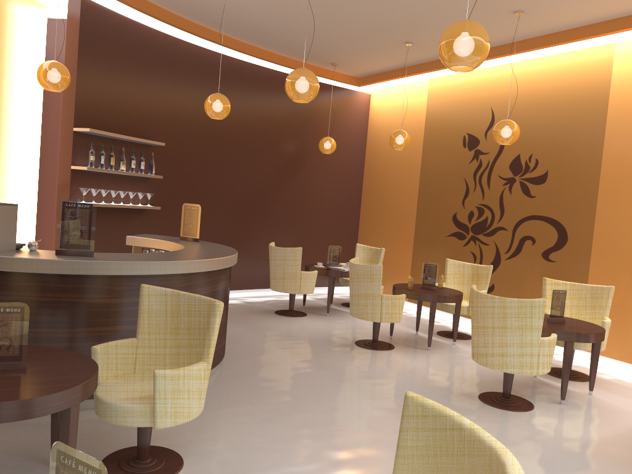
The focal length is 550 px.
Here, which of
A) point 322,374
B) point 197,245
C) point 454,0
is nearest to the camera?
point 322,374

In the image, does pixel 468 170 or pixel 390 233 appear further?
pixel 390 233

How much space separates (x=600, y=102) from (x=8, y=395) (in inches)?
273

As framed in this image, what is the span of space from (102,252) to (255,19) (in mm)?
3653

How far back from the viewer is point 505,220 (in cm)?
782

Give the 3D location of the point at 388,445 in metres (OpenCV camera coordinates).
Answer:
(0.50, 1.45, 3.81)

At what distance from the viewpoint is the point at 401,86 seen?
383 inches

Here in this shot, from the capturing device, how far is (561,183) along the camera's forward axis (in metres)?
7.13

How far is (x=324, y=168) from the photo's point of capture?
393 inches

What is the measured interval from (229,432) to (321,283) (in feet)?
21.2

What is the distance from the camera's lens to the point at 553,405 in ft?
16.2

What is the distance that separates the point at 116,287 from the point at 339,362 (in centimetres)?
262

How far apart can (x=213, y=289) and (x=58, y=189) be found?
302cm

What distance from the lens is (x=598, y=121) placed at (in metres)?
6.74

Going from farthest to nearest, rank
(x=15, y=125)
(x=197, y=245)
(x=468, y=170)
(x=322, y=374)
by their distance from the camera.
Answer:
(x=468, y=170) → (x=15, y=125) → (x=197, y=245) → (x=322, y=374)

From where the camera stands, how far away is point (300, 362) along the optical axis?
5602 mm

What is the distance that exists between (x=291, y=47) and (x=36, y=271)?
19.3ft

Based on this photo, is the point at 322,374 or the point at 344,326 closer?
the point at 322,374

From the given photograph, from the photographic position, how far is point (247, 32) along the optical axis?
786 centimetres

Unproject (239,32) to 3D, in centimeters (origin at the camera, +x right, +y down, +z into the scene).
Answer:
(-111, -295, 790)

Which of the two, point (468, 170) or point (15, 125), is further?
point (468, 170)

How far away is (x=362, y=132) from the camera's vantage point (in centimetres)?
1040

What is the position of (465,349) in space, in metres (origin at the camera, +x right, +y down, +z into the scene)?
(1.85, 1.39, 6.75)
